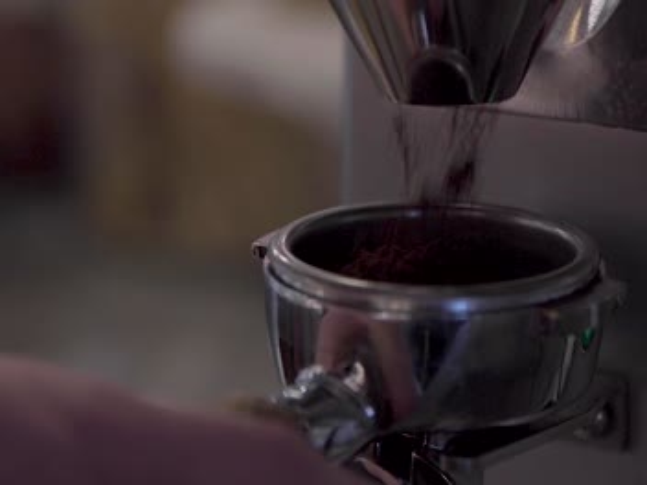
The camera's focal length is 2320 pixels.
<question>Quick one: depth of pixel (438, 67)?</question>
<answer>49.4 cm</answer>
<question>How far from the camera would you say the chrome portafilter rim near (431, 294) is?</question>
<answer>47.0 cm</answer>
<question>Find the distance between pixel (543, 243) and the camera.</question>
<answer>51.8 cm</answer>
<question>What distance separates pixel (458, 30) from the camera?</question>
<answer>48.9 cm</answer>
